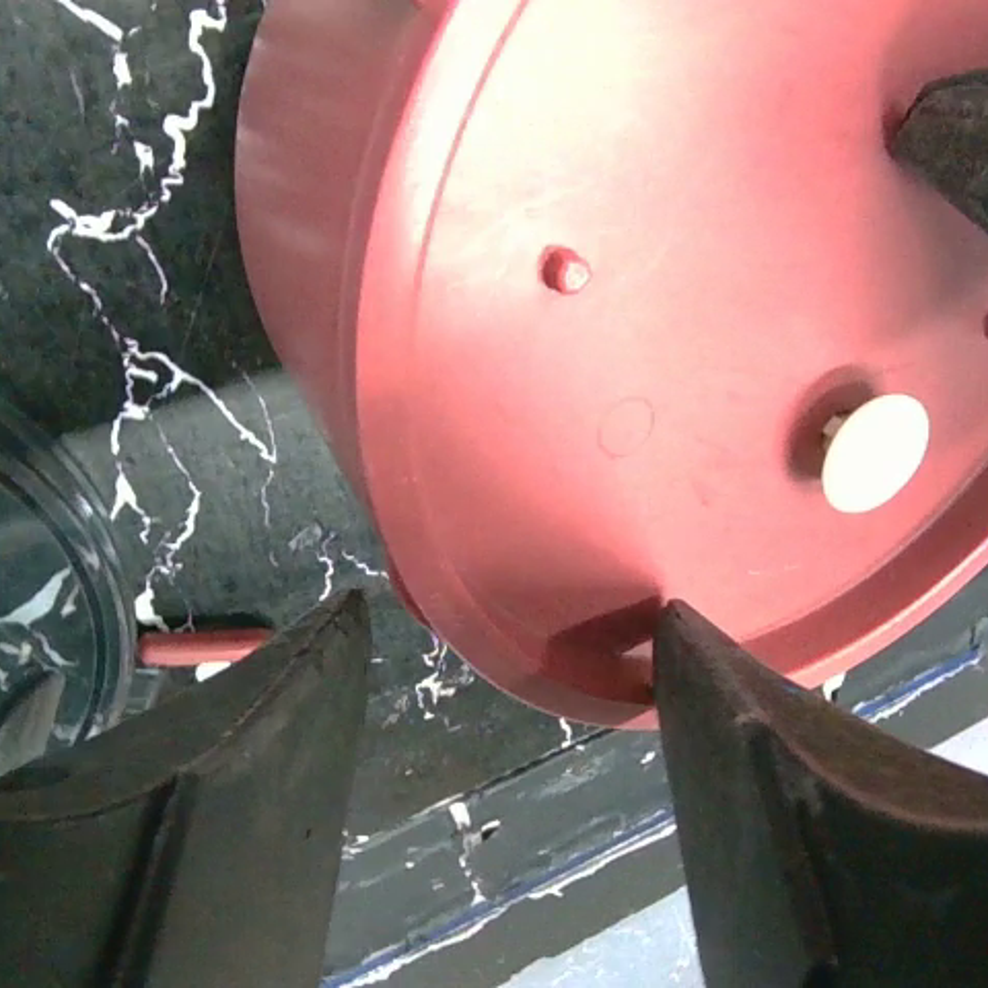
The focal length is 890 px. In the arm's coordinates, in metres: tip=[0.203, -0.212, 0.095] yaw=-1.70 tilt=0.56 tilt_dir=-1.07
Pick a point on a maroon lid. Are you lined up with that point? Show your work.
Maroon lid: at (606, 262)
Where the gripper would land: (507, 608)
Gap right in the image ≈ 0.007 m
Gap up in the image ≈ 0.061 m
Image right, in the arm's axes = (cos(yaw), sin(yaw)) = (cos(-1.70), sin(-1.70)) = (-0.129, -0.992)
Image up, in the arm's axes = (-sin(yaw), cos(yaw)) = (0.992, -0.129)
Move = gap right · image right + gap up · image up = 0.007 · (-0.129, -0.992) + 0.061 · (0.992, -0.129) = (0.060, -0.015) m
Goal = tip + move = (0.203, -0.212) + (0.060, -0.015) = (0.263, -0.227) m
Distance to move = √(0.060² + (-0.015)²) = 0.062 m
Lined up (within 0.02 m)? 0.062 ≥ 0.02, so no
